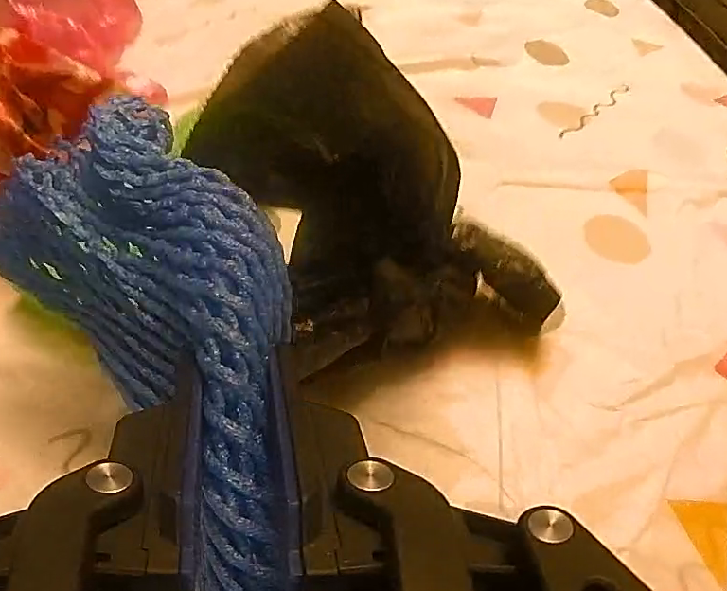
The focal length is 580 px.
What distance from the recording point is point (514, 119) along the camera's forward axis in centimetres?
29.3

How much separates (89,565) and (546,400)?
149mm

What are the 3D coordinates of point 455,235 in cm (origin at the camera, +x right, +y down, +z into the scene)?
(2.9, -1.8, 18.0)

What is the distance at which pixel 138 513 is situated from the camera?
0.07 metres

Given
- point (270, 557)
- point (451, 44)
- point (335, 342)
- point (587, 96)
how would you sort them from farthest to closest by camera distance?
point (451, 44) > point (587, 96) > point (335, 342) > point (270, 557)

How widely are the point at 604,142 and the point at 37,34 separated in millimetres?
304

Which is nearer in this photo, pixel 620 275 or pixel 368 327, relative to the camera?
pixel 368 327

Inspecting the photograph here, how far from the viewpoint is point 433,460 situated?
164 mm

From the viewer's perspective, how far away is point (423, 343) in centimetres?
19.4

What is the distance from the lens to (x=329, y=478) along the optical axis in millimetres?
85

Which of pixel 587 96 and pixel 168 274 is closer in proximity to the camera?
pixel 168 274

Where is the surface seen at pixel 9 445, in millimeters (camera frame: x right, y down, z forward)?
(-110, 52, 159)

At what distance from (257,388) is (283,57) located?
10.4 cm

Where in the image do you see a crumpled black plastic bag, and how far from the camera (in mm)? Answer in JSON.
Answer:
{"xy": [351, 153], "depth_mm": 167}

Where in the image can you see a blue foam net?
[183, 267]

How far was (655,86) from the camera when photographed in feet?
1.08

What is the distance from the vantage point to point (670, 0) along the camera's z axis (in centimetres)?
162.5

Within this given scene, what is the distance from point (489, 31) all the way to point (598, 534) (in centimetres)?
33.6

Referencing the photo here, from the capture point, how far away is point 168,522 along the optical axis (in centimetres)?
7.3
